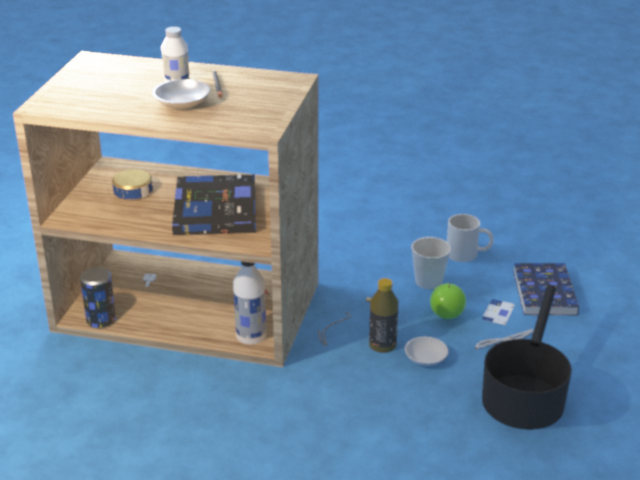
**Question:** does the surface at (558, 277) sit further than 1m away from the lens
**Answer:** yes

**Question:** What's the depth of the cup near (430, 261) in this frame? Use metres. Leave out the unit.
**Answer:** 2.44

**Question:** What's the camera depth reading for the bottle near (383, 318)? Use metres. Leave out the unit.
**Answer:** 2.25

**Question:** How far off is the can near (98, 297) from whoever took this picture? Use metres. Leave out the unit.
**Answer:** 2.29

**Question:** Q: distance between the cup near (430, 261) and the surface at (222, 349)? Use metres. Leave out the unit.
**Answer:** 0.52

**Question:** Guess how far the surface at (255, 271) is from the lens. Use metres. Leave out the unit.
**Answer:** 2.22

